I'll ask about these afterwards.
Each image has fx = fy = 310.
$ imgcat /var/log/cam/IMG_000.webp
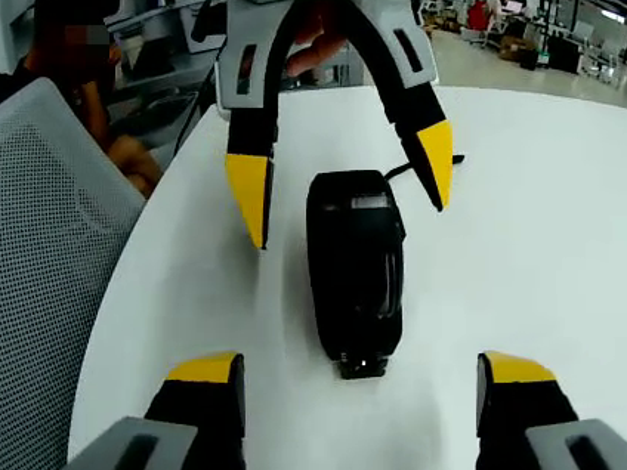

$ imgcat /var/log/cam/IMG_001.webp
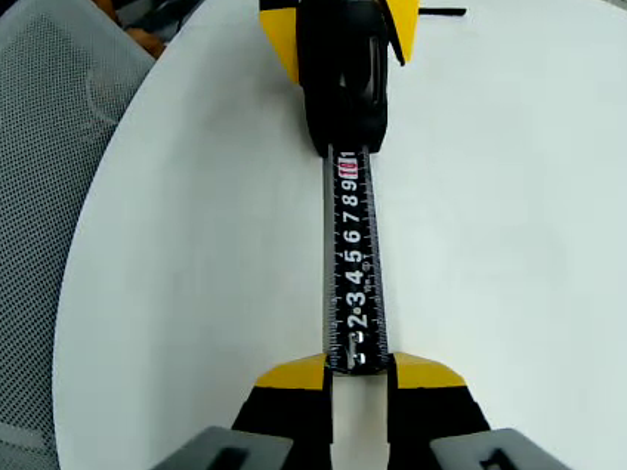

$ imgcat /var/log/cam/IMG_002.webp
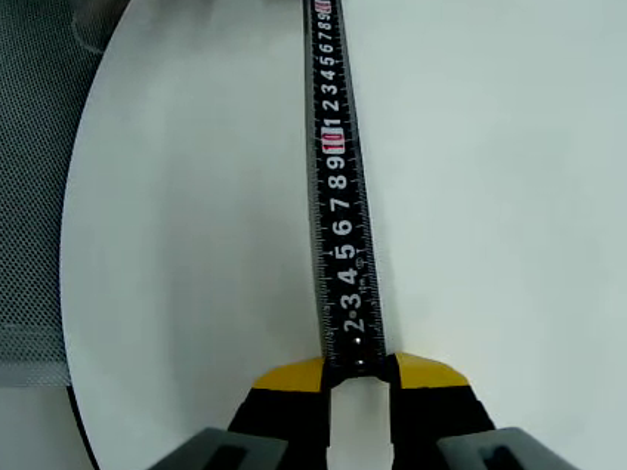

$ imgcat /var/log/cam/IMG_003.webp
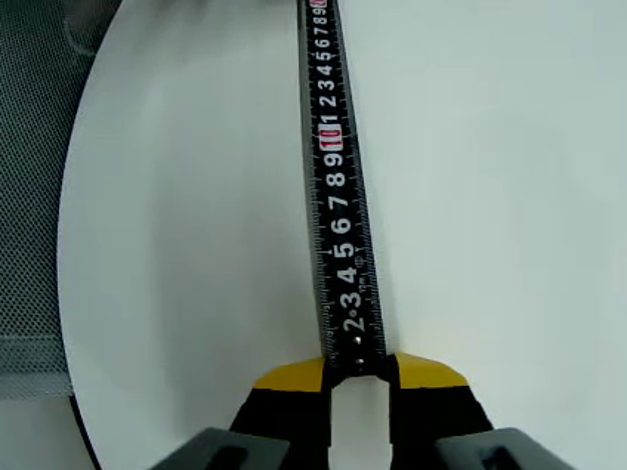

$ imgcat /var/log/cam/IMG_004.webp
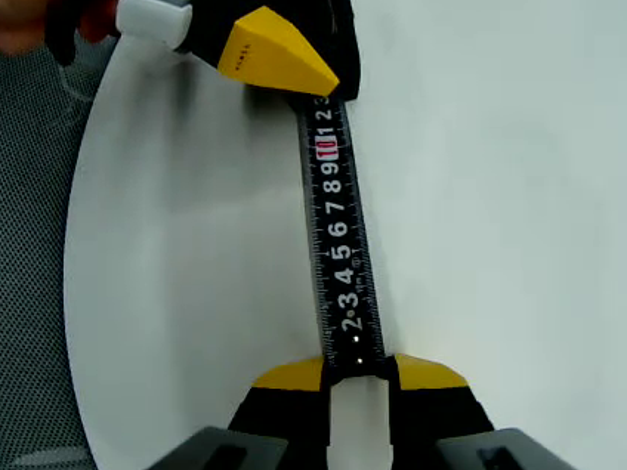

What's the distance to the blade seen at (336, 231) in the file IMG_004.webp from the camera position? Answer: 12.5 cm.
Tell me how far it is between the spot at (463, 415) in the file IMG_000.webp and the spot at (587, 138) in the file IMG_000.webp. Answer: 46.0 cm.
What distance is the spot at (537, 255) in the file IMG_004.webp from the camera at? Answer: 11.9 cm.
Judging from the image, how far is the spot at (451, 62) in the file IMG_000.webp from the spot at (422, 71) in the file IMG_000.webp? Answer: 384.4 cm.
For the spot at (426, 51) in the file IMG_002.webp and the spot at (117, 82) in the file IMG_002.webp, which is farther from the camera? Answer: The spot at (117, 82) in the file IMG_002.webp.
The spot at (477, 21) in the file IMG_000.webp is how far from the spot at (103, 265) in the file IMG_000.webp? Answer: 508.4 cm.
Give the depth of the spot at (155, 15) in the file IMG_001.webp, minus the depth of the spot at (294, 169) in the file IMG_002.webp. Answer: 103.2 cm.
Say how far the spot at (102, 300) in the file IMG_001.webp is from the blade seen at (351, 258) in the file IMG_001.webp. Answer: 15.5 cm.
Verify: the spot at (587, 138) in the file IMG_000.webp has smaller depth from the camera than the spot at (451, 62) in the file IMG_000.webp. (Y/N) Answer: Y.
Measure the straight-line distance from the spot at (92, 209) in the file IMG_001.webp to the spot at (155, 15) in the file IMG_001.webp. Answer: 162.4 cm.
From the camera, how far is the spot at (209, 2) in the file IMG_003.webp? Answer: 18.0 cm.
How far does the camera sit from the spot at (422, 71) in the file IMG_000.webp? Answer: 13.0 cm.
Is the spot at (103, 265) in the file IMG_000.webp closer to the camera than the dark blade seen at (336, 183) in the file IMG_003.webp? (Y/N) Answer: N.
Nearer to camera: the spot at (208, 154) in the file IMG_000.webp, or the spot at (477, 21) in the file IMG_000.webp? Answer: The spot at (208, 154) in the file IMG_000.webp.
